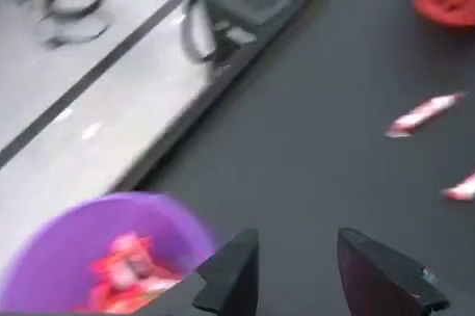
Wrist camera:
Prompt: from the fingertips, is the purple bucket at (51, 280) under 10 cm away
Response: No.

